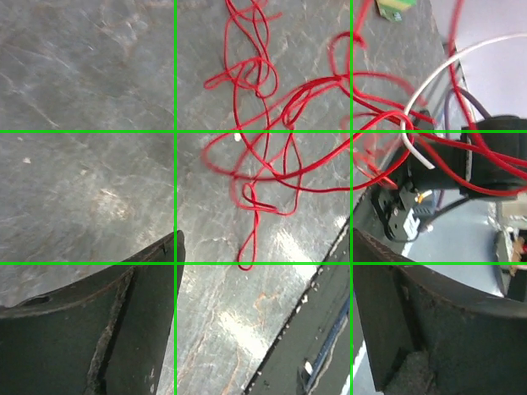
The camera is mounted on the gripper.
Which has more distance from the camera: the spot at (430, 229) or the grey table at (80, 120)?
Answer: spot at (430, 229)
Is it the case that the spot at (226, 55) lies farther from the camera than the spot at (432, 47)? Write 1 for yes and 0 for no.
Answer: 0
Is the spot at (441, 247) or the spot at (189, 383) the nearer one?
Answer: spot at (189, 383)
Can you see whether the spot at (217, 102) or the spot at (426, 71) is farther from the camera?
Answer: spot at (426, 71)
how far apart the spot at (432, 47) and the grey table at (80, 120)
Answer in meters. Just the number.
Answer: 0.540
